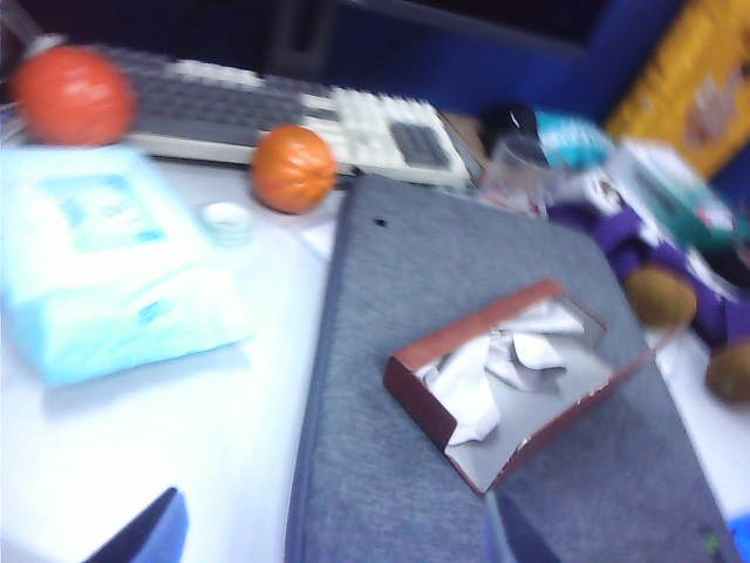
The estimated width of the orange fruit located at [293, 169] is 7.3 cm.
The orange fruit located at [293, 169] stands 6.7 cm high.
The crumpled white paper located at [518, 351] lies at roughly 37.0 cm from the camera.
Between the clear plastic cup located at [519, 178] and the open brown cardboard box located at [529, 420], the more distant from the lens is the clear plastic cup.
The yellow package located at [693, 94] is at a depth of 75.8 cm.
